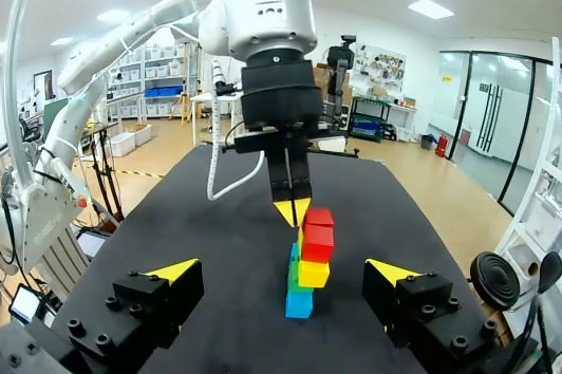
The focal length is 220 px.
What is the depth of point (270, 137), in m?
0.23
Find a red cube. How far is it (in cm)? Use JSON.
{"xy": [318, 237], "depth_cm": 22.7}
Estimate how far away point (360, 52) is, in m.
3.71
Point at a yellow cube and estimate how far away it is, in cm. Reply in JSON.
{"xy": [313, 274], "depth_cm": 22.5}
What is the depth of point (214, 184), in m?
0.53
